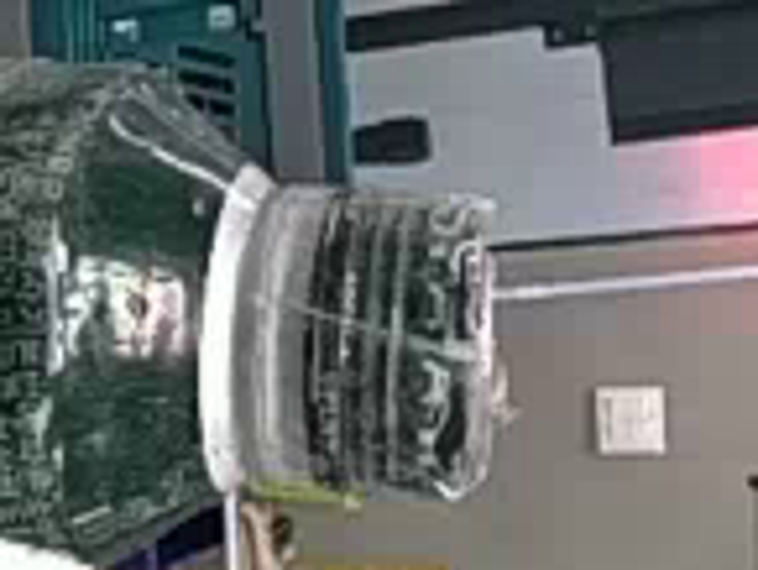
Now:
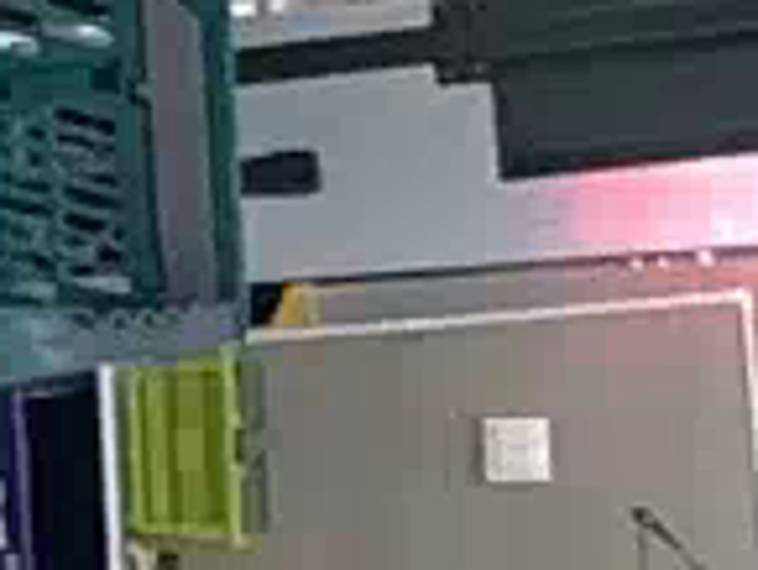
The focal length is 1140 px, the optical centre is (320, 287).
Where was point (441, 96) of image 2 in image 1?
[549, 60]
